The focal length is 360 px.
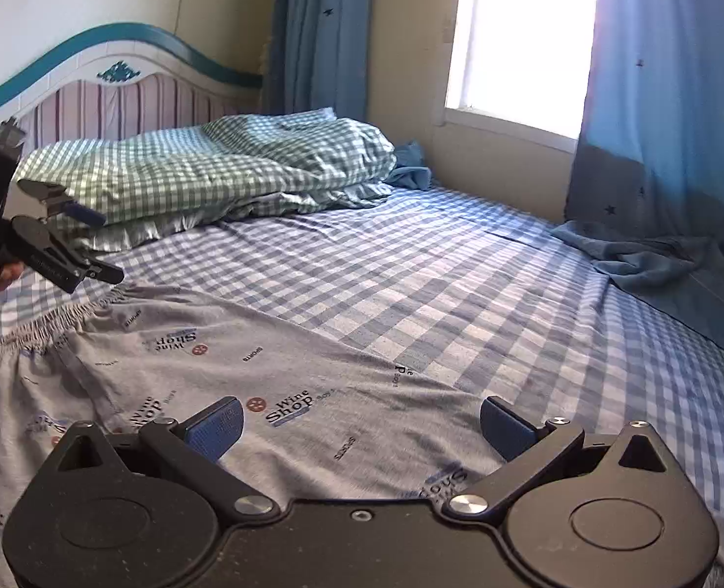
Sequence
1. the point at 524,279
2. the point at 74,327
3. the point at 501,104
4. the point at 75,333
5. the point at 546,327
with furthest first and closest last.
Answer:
1. the point at 501,104
2. the point at 524,279
3. the point at 546,327
4. the point at 74,327
5. the point at 75,333

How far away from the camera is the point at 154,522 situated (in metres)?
0.044

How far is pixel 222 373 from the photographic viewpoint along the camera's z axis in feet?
1.031

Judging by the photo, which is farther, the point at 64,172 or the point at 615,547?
the point at 64,172

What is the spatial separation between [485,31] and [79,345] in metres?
1.427

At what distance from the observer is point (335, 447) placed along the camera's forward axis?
0.259 m

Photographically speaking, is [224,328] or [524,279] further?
[524,279]

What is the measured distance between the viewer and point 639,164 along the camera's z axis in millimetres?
819

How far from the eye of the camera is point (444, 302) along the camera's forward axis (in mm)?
483

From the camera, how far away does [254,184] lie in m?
0.668

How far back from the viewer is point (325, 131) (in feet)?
2.712

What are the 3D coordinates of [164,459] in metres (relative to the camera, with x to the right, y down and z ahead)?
(-0.043, 0.036, 0.066)

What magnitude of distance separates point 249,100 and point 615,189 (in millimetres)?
1499

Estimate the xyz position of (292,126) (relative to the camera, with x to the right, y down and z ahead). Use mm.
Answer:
(-193, -472, 942)

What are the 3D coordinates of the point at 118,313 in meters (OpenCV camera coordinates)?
(-0.273, 0.019, 0.345)

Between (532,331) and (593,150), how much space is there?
0.790 meters

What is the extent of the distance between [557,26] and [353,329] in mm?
1244

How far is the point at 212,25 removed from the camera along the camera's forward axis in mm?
1134

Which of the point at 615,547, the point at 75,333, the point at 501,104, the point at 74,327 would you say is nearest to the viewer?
the point at 615,547

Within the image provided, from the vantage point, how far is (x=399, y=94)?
1.216 metres

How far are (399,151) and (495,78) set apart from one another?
456 millimetres

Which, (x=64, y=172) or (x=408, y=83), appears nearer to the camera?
(x=64, y=172)

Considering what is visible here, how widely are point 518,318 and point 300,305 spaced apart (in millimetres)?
287
